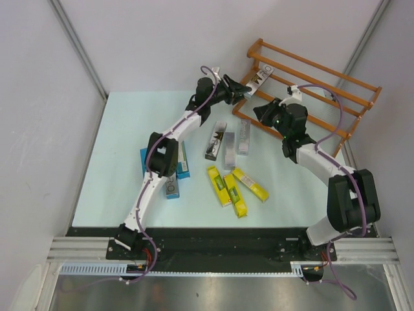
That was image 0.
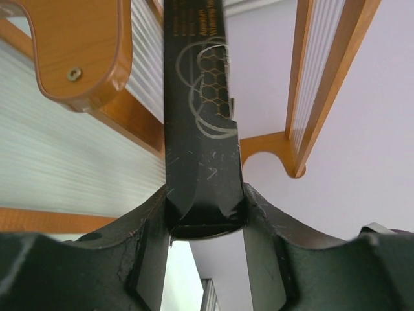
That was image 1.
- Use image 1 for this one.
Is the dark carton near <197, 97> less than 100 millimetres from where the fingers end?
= Yes
